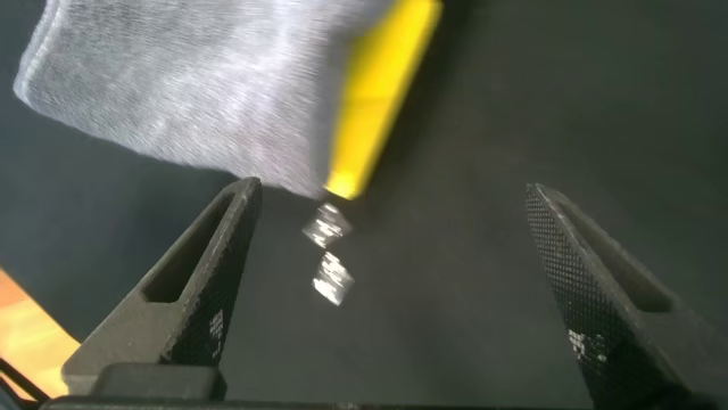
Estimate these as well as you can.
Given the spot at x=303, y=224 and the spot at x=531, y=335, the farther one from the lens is the spot at x=303, y=224.
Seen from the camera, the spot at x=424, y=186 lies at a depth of 9.2 inches.
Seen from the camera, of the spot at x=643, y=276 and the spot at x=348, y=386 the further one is the spot at x=348, y=386.
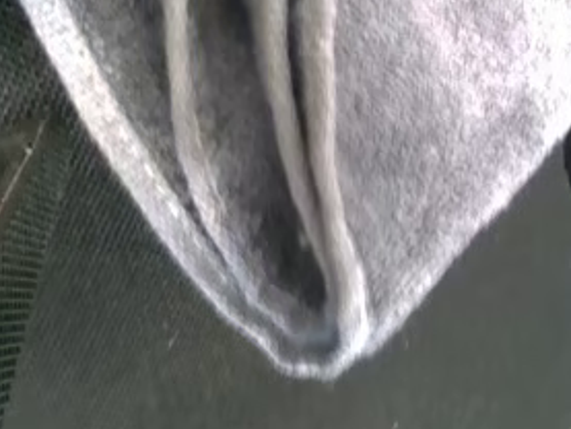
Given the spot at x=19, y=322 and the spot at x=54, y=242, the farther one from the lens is the spot at x=54, y=242.
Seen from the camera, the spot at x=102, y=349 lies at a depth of 6.5 inches.
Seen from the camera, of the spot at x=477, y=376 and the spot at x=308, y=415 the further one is the spot at x=477, y=376.
